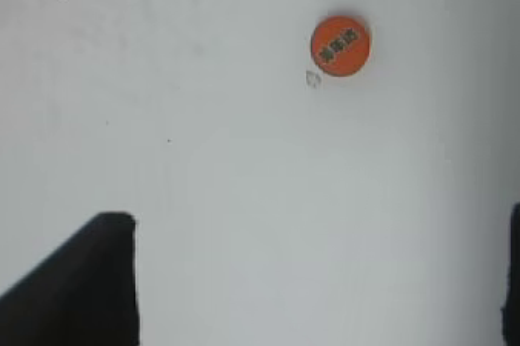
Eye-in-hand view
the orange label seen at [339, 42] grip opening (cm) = 2.8
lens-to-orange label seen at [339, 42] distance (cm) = 36.3
